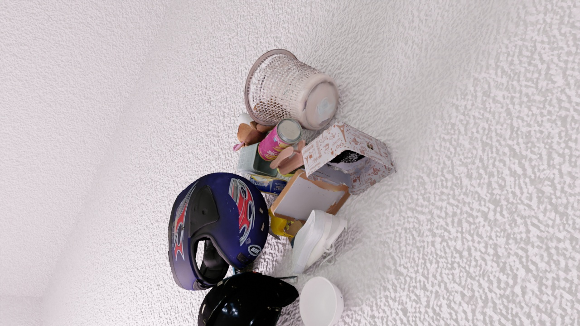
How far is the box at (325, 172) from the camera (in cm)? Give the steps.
Edges: (271, 213), (382, 141)
True size parallel to the image plane ≈ 30.5 cm
Apparent size = sqrt((382 - 271)^2 + (213 - 141)^2) = 132 px
Focal length ≈ 420 px
Depth = focal length * true size / apparent size = 420 * 30.5 / 132 = 97.0 cm
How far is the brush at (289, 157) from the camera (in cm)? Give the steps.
Edges: (270, 164), (305, 145)
True size parallel to the image plane ≈ 10.4 cm
Apparent size = sqrt((305 - 270)^2 + (164 - 145)^2) = 40 px
Depth = focal length * true size / apparent size = 420 * 10.4 / 40 = 109.2 cm
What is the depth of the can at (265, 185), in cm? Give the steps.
Edges: (249, 180), (284, 187)
True size parallel to the image plane ≈ 10.8 cm
Apparent size = sqrt((284 - 249)^2 + (187 - 180)^2) = 36 px
Depth = focal length * true size / apparent size = 420 * 10.8 / 36 = 126.0 cm
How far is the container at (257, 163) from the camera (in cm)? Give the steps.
Edges: (238, 169), (276, 169)
True size parallel to the image plane ≈ 12.0 cm
Apparent size = 276 - 238 = 38 px
Depth = focal length * true size / apparent size = 420 * 12.0 / 38 = 132.6 cm
